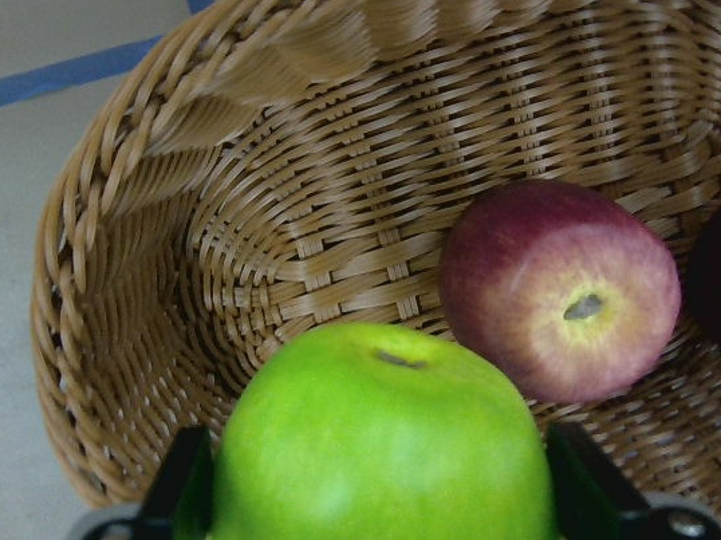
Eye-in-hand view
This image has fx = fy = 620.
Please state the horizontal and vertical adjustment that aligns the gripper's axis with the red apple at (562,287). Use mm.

right by 59; up by 34

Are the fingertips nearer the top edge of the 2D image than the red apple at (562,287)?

Nope

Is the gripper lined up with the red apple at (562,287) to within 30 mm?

Nope

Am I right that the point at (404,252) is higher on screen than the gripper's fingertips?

Yep

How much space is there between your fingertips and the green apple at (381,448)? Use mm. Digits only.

28

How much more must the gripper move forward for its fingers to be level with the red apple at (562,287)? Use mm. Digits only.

34

